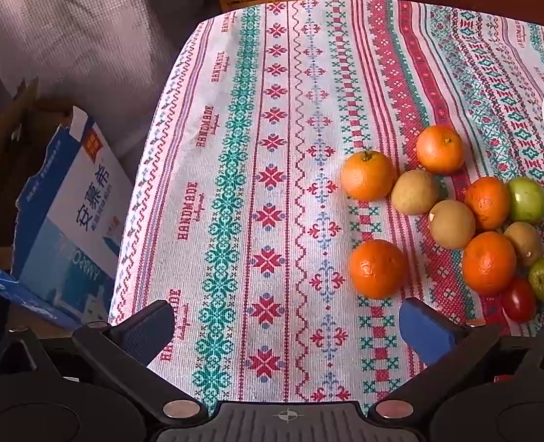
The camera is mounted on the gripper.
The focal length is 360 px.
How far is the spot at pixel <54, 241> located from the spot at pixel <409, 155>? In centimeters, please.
Close to 38 centimeters.
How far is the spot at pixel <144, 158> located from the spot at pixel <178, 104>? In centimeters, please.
Close to 5 centimeters.
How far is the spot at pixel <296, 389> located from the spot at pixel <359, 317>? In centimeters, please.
Close to 5 centimeters.
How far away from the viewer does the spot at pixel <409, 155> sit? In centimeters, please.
Approximately 23 centimeters.
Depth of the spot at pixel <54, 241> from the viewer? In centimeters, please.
It's about 37 centimeters away.
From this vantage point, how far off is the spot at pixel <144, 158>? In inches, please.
Around 10 inches.
